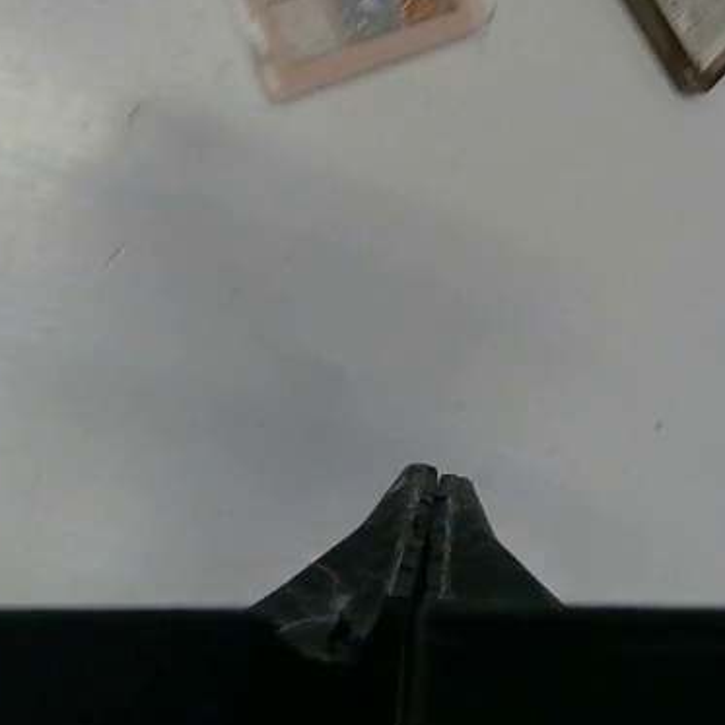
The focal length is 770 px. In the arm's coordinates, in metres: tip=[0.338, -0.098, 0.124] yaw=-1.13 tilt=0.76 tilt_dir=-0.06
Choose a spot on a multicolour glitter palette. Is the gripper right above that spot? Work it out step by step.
Multicolour glitter palette: pixel (343, 2)
Going straight down, the gripper lands at: (307, 380)
Error right in the picture: about 0.013 m
Error up in the picture: about 0.112 m
Picture right, in the arm's axes = (cos(yaw), sin(yaw)) = (cos(-1.13), sin(-1.13)) = (0.427, -0.904)
Picture up, in the arm's axes = (-sin(yaw), cos(yaw)) = (0.904, 0.427)
Move = error right * picture right + error up * picture up = 0.013 * (0.427, -0.904) + 0.112 * (0.904, 0.427) = (0.107, 0.036) m
Goal = tip + move = (0.338, -0.098) + (0.107, 0.036) = (0.445, -0.062) m
Distance to move = sqrt(0.107^2 + 0.036^2) = 0.113 m
Lined up (within 0.02 m)? 0.113 >= 0.02, so no
